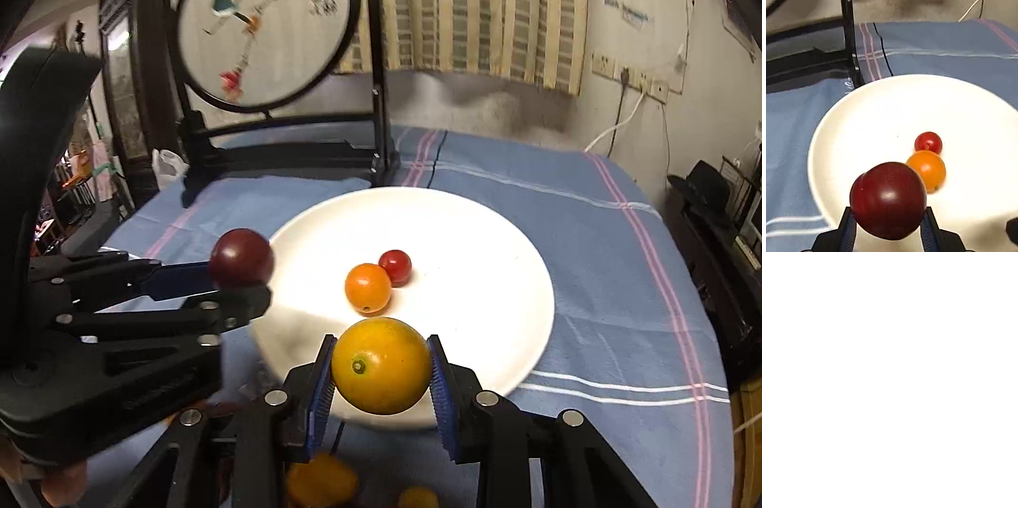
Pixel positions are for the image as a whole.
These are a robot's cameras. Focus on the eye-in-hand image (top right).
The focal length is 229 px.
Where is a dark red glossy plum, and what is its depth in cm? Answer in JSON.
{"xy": [888, 200], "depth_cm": 10.2}
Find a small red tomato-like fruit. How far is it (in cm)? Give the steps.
Pixel: (928, 142)
Edges: (915, 140), (942, 144)
Span in pixels = sqrt((942 - 915)^2 + (144 - 140)^2) = 27 px
Physical span ≈ 2.8 cm
Depth = focal length * physical span / span in pixels = 229 * 2.8 / 27 = 23.7 cm
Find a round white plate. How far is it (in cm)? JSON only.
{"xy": [872, 106], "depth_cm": 28.4}
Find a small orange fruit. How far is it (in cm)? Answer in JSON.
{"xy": [927, 170], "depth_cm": 20.1}
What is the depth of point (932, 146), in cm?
22.7
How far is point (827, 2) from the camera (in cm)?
78.3
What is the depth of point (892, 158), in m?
0.250
